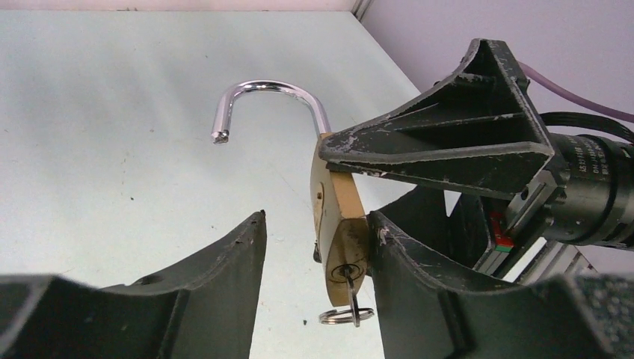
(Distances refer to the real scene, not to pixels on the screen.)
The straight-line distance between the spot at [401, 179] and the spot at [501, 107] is 5.8 cm.
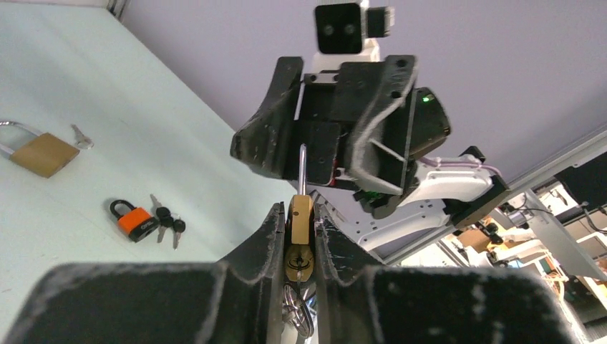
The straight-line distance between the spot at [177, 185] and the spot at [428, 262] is 81.8 cm.
